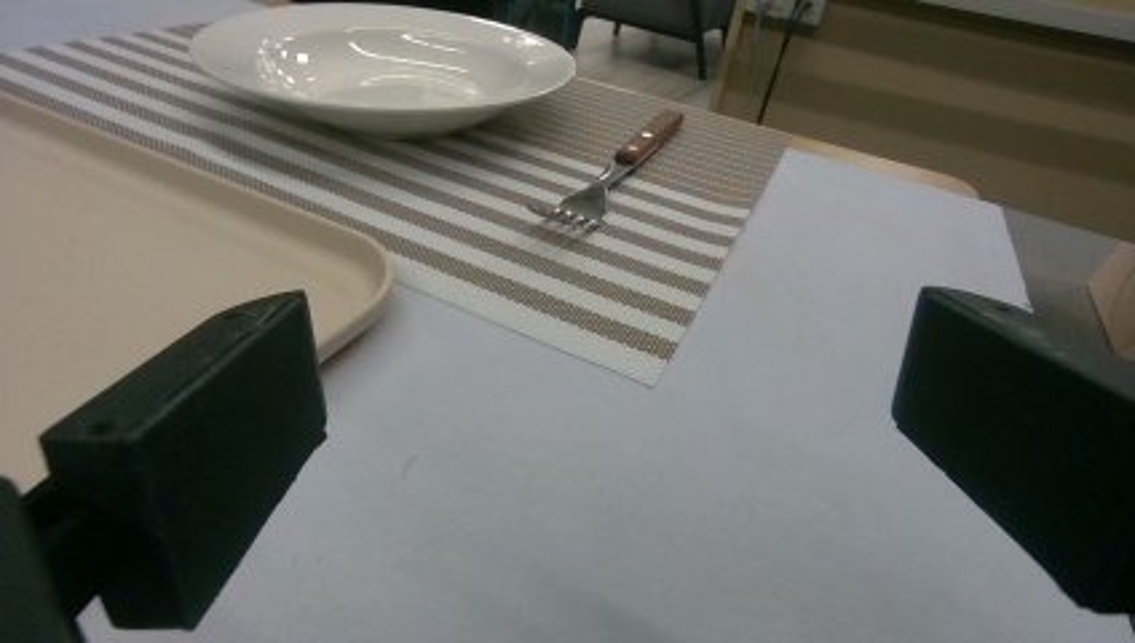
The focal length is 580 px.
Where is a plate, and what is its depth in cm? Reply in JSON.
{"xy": [400, 73], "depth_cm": 39.2}
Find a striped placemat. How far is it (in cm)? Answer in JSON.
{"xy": [600, 290], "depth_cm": 23.2}
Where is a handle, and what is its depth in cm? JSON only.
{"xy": [665, 124], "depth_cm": 36.9}
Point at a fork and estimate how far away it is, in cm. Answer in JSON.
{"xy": [582, 210], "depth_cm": 28.2}
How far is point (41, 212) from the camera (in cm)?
22.5
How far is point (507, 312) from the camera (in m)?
0.21
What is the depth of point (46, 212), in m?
0.23
